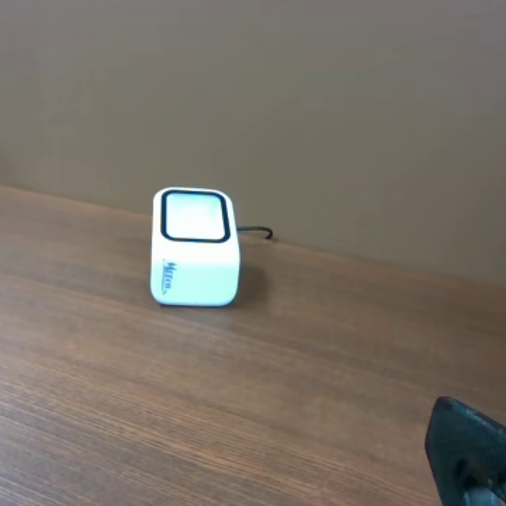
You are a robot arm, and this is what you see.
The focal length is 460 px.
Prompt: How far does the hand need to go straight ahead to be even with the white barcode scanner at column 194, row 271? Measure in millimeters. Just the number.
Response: 334

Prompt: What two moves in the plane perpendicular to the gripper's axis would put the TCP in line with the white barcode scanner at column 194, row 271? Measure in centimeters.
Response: left: 1.5 and down: 13.6

